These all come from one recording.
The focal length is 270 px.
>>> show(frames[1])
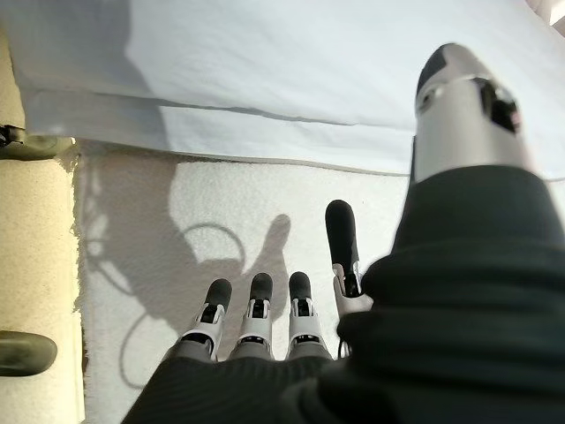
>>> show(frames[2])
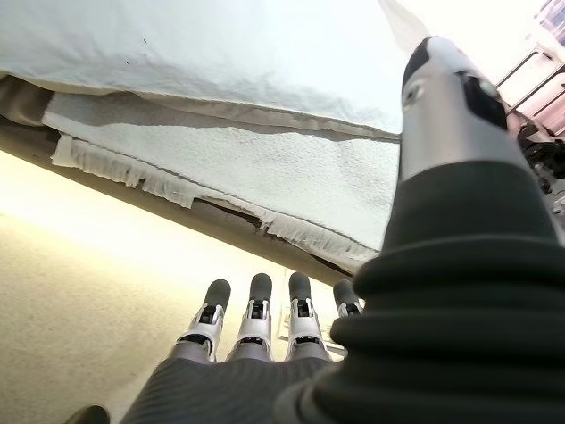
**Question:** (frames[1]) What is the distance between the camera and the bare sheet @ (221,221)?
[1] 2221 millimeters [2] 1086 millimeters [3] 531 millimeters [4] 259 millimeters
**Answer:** 4

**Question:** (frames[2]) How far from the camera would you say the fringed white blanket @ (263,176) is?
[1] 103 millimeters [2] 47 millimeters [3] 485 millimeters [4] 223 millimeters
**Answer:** 3

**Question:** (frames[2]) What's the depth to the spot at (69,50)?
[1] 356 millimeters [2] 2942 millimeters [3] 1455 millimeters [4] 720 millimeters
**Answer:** 1

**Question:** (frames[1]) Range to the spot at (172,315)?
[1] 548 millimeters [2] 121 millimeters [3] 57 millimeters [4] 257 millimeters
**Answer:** 4

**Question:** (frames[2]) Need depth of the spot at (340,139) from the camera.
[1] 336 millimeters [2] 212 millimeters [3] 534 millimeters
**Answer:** 3

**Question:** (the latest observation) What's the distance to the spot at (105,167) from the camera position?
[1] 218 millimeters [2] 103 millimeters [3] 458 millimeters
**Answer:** 3

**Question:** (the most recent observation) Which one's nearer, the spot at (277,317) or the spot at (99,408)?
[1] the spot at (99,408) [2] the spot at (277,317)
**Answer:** 1

